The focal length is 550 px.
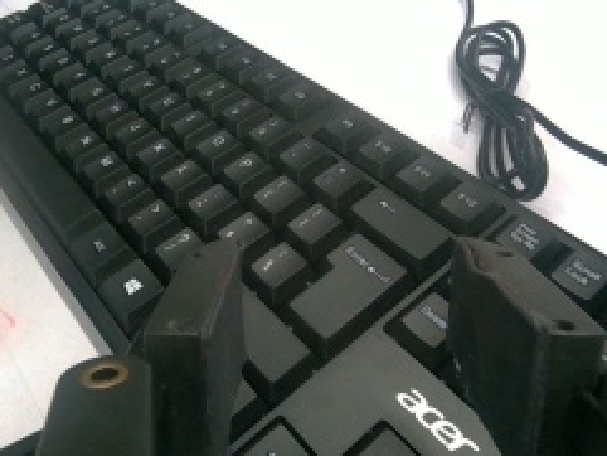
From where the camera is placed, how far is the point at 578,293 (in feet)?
0.49

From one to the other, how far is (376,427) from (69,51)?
244 mm

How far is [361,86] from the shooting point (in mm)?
265

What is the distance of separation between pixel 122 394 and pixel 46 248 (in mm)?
148

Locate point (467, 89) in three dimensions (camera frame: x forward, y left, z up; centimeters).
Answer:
(25.2, -7.4, 6.3)

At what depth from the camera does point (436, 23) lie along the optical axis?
29.7cm

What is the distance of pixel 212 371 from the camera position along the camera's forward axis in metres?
0.07

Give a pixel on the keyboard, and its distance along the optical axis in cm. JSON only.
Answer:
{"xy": [180, 139], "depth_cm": 21.8}

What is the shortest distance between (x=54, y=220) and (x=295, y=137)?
9.4 centimetres

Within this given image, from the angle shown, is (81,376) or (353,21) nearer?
(81,376)

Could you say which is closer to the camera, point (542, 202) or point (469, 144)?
point (542, 202)

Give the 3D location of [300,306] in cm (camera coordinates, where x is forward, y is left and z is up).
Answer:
(15.9, 0.1, -2.3)

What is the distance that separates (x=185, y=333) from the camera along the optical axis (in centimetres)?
7.1

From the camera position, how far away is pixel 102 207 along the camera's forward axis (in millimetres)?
203

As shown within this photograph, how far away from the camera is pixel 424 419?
0.14m

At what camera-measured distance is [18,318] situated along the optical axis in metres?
0.19

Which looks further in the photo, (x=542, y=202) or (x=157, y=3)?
(x=157, y=3)

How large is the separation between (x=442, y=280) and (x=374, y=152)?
58mm
